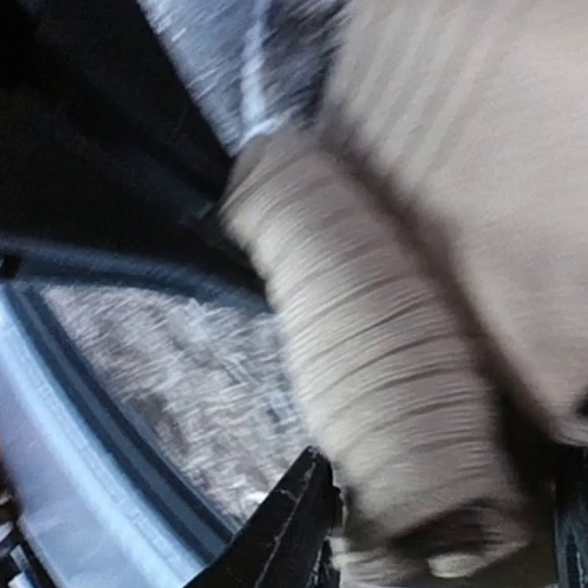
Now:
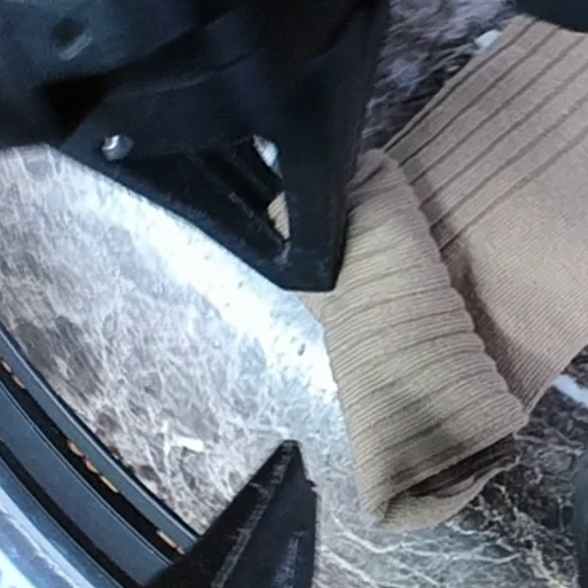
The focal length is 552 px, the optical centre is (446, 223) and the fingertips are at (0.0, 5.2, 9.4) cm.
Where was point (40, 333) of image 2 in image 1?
[143, 403]
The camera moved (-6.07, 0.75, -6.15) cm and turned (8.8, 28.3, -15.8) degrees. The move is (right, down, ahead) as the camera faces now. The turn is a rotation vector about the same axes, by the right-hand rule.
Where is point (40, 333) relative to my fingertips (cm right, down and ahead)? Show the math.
Match in image 1: (143, 403)
Lens distortion: significant, but it mostly cancels in the depth
Corrected for the turn = (143, 403) rotated by (-8.8, -28.3, 15.8) degrees = (-569, 447)
Disparity in x = -569 − 40 = -609 px
Pixels from centre = -569 − 446 = -1015 px
Depth = (focal length × move right − pixels from centre × move ahead) ÷ disparity = (552 × (-6.07) − (-1015) × (-6.15)) ÷ (-609) = (-3350.64 − 6242.25) ÷ (-609) = -9592.89 ÷ (-609) = 15.8 cm
Right of the camera ≈ -14.5 cm
Down from the camera ≈ 3.9 cm
Offset = (right, down, depth) − fingertips = (-14.5, 3.9, 15.8) − (0.0, 5.2, 9.4) = (-14.5, -1.3, 6.4) cm
Between the fingers? no
